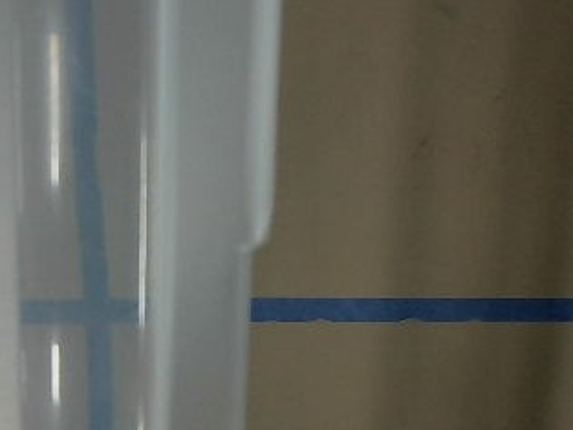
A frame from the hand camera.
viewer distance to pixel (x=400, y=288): 12.9in
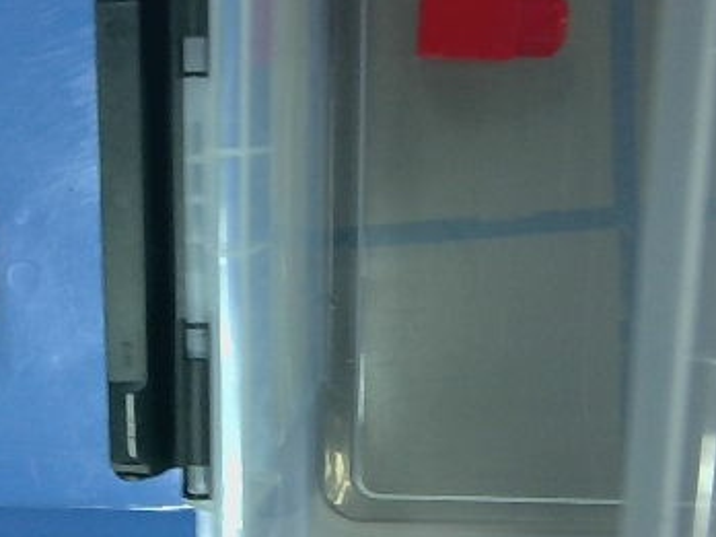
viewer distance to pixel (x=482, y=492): 17.4in
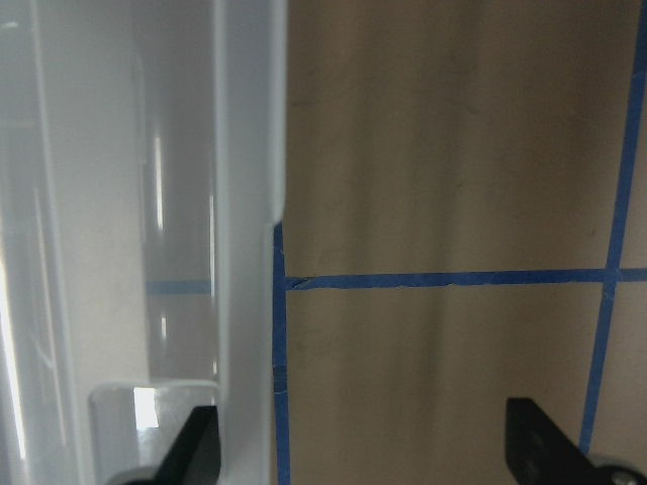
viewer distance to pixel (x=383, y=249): 12.6in
